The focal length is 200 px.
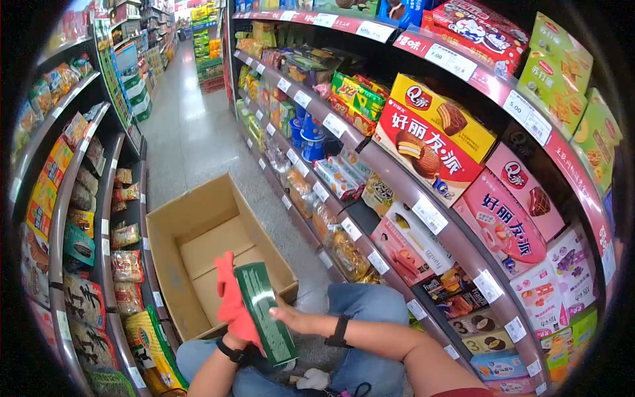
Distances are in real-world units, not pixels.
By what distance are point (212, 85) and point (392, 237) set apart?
2325 millimetres

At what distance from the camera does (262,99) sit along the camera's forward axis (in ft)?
3.213

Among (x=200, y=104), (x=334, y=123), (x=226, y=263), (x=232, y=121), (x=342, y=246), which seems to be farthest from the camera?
(x=200, y=104)

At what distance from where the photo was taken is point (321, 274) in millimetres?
929

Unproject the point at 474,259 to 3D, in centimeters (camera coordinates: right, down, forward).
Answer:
(31.7, 13.9, 29.9)

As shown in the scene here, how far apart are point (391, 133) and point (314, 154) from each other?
0.427 meters

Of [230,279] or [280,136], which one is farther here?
[280,136]

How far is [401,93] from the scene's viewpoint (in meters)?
0.348

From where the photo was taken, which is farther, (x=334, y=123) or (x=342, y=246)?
(x=342, y=246)

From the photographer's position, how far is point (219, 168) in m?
1.301

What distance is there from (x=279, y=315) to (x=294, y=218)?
779mm

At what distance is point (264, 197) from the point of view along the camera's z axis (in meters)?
1.174

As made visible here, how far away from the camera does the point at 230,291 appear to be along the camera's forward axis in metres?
0.308

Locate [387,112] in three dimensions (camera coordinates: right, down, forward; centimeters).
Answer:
(15.3, -17.0, 40.0)

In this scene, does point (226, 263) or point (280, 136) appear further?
point (280, 136)

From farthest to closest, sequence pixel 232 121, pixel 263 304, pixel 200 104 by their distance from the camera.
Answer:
pixel 200 104, pixel 232 121, pixel 263 304

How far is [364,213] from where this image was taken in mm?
686

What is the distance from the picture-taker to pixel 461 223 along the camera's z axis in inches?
13.02

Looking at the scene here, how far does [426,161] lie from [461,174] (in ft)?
0.261

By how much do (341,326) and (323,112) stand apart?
544 mm

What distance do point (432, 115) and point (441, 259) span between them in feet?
1.047

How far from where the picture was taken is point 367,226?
2.124 feet

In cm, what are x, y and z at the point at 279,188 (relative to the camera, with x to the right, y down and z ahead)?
(-22.5, -1.5, 120.7)
